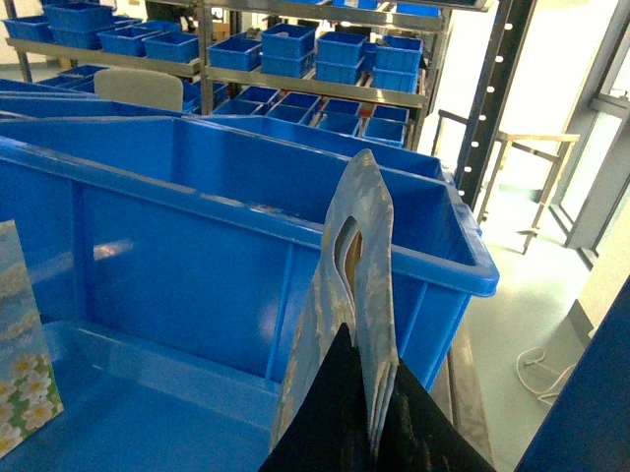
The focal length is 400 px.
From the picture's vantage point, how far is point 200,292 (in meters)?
0.318

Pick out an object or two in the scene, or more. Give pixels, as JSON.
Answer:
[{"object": "flowered bag", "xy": [349, 296]}]

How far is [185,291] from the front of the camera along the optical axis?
1.058 ft

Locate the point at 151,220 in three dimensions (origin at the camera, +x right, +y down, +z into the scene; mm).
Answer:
(-133, -19, 305)

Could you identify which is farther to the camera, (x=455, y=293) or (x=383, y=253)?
(x=455, y=293)

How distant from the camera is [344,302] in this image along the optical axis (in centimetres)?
10.9

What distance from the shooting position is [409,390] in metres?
0.072

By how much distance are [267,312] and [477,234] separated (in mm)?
198

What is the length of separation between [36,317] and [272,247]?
0.176 metres

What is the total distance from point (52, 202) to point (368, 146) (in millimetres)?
660

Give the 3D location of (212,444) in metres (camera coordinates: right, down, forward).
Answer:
(-0.085, 0.152, 0.302)

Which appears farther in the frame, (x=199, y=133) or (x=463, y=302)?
(x=199, y=133)

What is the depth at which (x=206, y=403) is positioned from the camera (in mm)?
332

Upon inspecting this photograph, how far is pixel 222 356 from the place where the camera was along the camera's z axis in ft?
1.102

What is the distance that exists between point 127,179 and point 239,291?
0.119m

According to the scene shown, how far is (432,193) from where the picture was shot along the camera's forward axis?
0.591m

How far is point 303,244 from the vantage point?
0.910ft

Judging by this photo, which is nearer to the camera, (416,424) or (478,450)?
(416,424)
